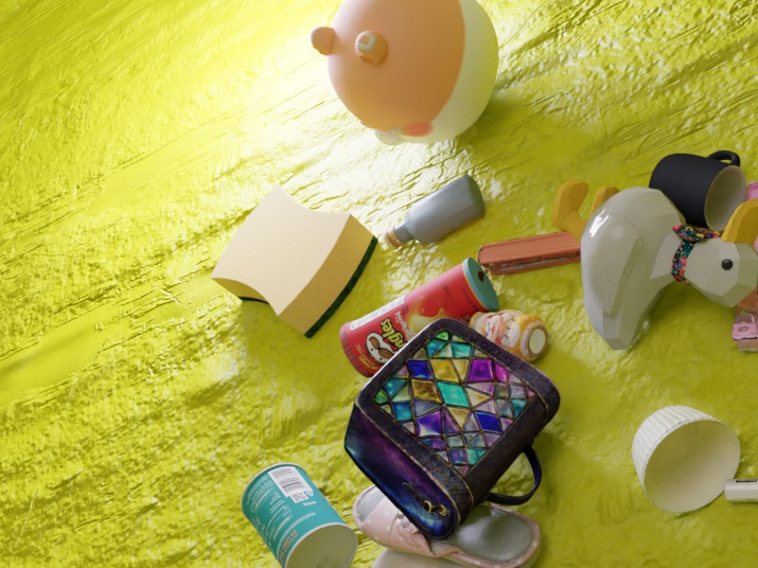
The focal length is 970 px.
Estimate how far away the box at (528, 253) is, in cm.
134.1
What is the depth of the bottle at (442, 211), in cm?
148.5
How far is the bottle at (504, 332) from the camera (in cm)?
128.2
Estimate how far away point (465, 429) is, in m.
1.073
